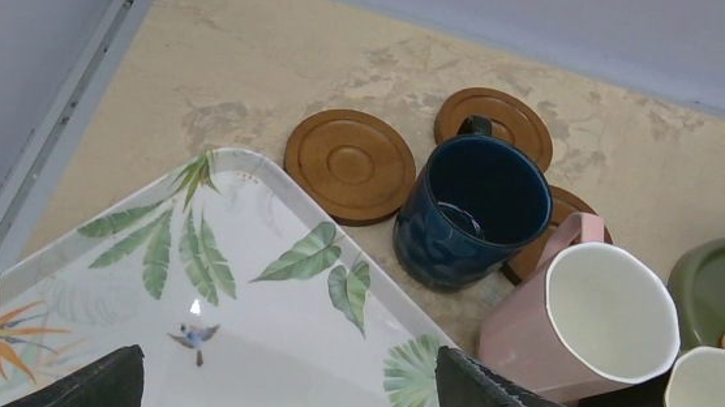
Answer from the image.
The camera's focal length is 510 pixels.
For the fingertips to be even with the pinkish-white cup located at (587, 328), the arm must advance 105 millimetres.
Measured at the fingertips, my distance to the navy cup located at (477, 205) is 289 millimetres.
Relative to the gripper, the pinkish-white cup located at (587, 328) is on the right.
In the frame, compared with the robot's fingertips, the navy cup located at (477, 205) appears higher.
